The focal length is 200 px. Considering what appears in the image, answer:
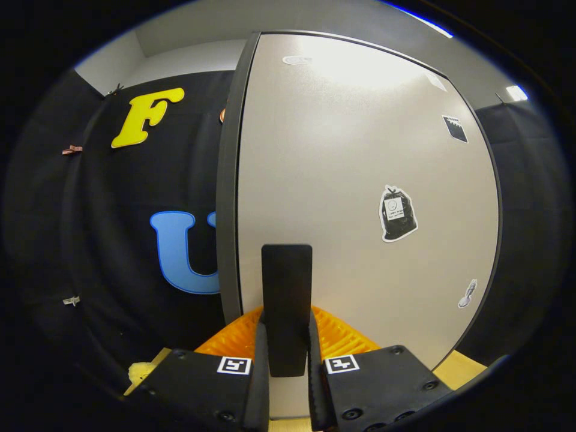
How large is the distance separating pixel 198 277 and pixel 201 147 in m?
0.46

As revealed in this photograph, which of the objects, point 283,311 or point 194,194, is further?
point 194,194

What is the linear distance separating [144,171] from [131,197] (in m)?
0.10

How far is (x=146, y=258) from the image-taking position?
490mm

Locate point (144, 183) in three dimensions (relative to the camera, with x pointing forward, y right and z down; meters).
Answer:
(0.496, -0.452, -0.124)

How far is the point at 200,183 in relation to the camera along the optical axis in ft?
1.80

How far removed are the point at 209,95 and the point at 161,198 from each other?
1.478 ft

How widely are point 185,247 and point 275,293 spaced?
0.53 metres

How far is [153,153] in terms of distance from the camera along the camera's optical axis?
49.9 centimetres

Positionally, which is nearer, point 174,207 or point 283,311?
point 283,311

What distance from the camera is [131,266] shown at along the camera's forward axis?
469mm

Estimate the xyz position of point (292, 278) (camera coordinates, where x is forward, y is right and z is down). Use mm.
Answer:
(104, 3, 39)

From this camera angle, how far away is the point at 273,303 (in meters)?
0.10

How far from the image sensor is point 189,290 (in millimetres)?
513

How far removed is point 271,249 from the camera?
0.10m

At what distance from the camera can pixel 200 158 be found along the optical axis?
0.55 m
